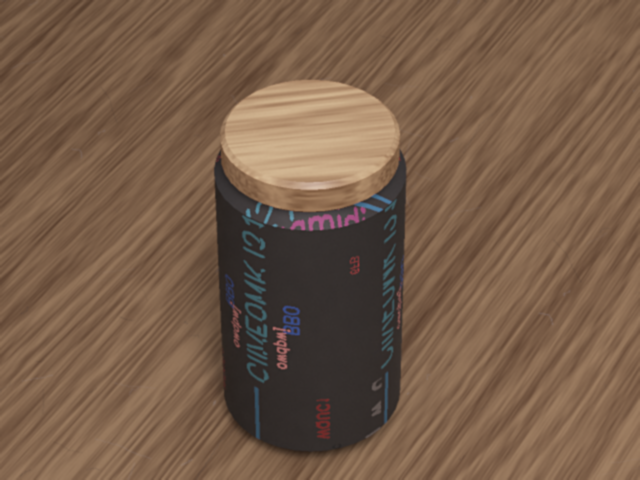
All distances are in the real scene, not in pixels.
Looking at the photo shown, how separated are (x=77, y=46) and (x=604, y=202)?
0.30 meters

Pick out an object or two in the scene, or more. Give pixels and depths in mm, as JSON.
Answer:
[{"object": "jar", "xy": [311, 263], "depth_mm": 856}]

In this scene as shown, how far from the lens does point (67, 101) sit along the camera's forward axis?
113.0cm

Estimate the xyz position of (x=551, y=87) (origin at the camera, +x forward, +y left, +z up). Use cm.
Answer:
(113.8, -12.3, 8.1)

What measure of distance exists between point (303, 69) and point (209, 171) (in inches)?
3.94

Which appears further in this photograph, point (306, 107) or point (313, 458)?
point (313, 458)

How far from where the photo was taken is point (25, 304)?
100.7 cm

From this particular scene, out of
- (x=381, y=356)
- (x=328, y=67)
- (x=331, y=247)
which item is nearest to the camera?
(x=331, y=247)

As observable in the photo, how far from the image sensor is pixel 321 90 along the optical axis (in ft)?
2.90

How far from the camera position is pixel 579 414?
3.116 feet

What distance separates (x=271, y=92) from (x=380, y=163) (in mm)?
64

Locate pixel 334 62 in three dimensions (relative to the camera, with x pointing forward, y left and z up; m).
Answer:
(1.156, -0.008, 0.096)

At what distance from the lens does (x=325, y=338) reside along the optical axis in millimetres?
883

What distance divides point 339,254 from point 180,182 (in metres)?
0.24

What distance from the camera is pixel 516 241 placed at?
1041 mm

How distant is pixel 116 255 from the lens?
1.03 meters

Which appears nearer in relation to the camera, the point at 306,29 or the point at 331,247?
the point at 331,247

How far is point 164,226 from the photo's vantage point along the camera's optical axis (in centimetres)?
105.1
